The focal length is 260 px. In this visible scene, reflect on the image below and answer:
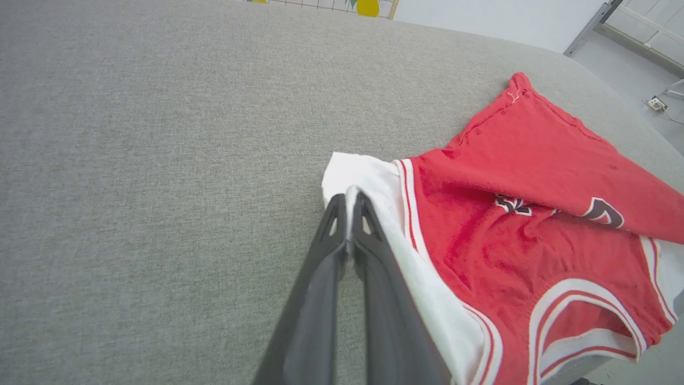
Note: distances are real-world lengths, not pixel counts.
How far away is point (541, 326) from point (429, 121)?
0.188 metres

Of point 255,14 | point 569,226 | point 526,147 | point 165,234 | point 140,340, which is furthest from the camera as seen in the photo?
point 255,14

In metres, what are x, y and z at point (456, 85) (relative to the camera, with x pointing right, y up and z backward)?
(0.140, 0.119, -0.310)

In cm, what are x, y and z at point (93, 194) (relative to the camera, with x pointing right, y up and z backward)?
(-15.2, -0.7, -15.4)

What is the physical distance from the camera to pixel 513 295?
177 mm

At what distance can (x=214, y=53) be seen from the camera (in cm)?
24.8

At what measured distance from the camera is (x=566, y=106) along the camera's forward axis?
356 millimetres

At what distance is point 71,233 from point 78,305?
4.2 centimetres

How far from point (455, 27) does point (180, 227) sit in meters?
1.333

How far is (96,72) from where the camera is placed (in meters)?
0.207

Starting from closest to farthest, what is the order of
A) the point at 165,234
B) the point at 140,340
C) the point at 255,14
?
the point at 140,340
the point at 165,234
the point at 255,14

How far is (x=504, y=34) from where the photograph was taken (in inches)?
46.97

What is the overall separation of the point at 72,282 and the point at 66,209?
1.78 inches

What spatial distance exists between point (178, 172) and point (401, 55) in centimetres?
28.6

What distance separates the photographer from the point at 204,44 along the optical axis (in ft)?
0.834

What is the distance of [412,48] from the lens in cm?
34.7

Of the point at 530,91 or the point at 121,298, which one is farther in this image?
the point at 530,91

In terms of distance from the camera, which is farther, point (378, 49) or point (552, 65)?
point (552, 65)

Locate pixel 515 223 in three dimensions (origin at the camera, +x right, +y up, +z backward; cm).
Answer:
(14.1, -3.2, -20.6)

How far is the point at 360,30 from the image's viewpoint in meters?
0.348

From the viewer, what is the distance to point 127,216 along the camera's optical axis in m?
0.153

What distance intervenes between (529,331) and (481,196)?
9.9cm
